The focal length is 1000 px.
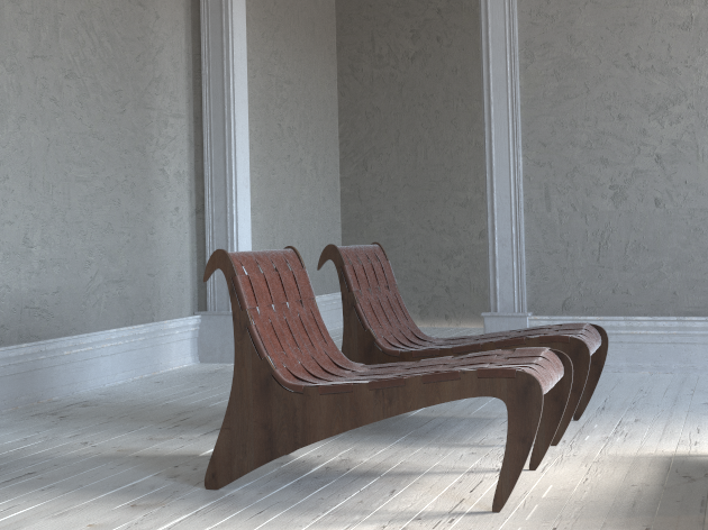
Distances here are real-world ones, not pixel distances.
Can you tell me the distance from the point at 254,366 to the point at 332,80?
218 inches

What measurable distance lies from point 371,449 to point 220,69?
10.5 ft

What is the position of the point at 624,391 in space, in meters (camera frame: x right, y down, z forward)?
(1.23, 0.57, 4.60)

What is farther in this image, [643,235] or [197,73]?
[197,73]

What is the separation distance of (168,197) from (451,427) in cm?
263

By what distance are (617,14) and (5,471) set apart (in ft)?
12.2

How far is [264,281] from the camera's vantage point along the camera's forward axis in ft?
10.1

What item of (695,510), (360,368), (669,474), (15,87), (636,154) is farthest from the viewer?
(636,154)

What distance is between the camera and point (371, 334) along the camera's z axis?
371 centimetres

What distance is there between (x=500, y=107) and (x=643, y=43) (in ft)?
2.63

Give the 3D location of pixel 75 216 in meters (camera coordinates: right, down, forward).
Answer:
(-1.40, -0.25, 5.00)

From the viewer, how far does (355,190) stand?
27.0ft

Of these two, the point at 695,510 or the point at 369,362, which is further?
the point at 369,362

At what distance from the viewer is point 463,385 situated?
2699mm

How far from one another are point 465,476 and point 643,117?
2742 mm

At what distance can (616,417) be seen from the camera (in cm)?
397

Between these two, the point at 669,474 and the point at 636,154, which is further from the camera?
the point at 636,154

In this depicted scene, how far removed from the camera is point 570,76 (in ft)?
17.2

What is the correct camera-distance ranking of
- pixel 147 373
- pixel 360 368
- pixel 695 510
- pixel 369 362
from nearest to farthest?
pixel 695 510
pixel 360 368
pixel 369 362
pixel 147 373

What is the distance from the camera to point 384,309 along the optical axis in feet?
12.9

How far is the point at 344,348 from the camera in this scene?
3.75m

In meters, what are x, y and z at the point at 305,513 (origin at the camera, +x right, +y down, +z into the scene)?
(-0.13, 0.67, 2.71)

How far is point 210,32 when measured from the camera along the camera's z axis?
5999 mm
